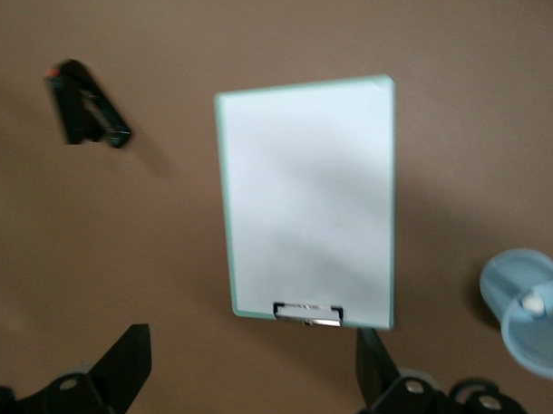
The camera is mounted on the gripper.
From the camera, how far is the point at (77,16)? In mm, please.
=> 504 millimeters.
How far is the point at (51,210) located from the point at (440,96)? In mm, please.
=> They're about 604 millimeters apart.
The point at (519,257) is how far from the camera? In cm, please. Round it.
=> Maybe 38 centimeters.
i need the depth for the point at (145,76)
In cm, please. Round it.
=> Estimated at 49 centimeters.
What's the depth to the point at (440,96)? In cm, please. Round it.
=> Depth: 39 centimeters.
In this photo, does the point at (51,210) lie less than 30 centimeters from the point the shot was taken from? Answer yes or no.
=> no
